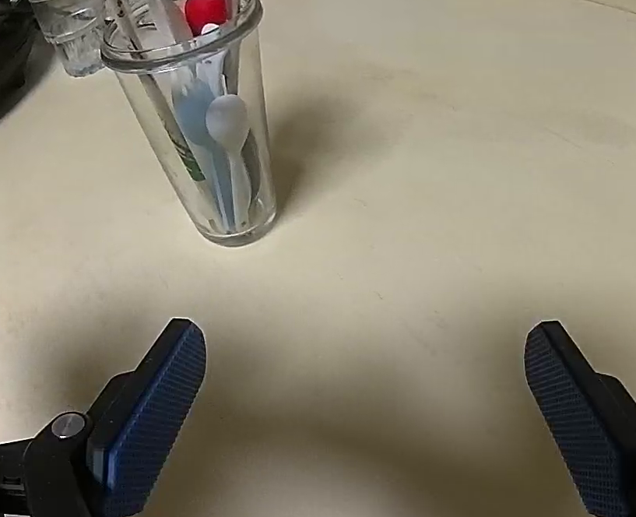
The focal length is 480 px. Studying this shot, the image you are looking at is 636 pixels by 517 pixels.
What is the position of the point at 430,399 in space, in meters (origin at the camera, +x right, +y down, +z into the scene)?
(0.059, 0.077, 0.249)

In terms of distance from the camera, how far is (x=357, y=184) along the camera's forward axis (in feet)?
1.131

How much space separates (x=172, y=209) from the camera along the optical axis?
35.0 centimetres

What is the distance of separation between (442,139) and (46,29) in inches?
17.48

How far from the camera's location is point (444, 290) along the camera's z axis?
0.939 ft

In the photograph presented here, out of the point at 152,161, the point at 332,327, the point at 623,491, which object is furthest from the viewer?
the point at 152,161

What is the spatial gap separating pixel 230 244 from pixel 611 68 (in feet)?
1.356

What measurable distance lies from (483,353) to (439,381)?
3.1cm

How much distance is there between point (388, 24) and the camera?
47.9 cm

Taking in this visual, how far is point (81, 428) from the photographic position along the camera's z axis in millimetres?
79

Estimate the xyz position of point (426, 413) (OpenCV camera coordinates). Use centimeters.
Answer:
(5.6, 8.4, 24.5)

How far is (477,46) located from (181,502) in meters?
0.469

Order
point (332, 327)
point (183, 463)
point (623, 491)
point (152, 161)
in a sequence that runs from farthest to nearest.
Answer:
point (152, 161), point (332, 327), point (183, 463), point (623, 491)

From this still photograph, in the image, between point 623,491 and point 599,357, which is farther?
point 599,357

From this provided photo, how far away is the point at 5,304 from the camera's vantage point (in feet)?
1.035

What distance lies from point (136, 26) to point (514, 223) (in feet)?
0.854

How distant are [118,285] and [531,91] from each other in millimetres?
381

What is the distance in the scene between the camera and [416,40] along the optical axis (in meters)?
0.456

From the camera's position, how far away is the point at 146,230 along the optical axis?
34.2 centimetres

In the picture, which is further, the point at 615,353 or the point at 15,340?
the point at 15,340

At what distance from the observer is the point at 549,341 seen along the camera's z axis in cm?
9.7

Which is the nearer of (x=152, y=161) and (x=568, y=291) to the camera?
(x=568, y=291)

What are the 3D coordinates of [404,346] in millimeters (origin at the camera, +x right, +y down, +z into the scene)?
(48, 51, 269)
